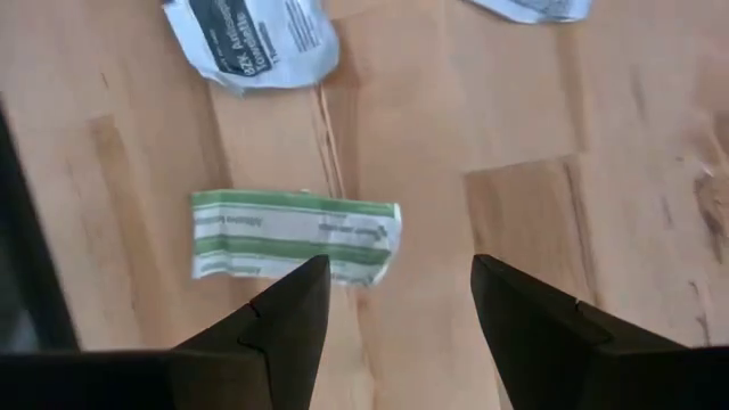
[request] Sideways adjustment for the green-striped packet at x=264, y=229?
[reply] 52 mm to the left
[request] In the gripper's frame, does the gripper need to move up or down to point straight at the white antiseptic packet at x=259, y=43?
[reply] up
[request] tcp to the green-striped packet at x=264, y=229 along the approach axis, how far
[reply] approximately 35 mm
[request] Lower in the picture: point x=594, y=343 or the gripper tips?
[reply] point x=594, y=343
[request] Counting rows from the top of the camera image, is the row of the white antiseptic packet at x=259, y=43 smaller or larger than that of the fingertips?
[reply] smaller
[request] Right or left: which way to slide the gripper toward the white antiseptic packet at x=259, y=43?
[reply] left
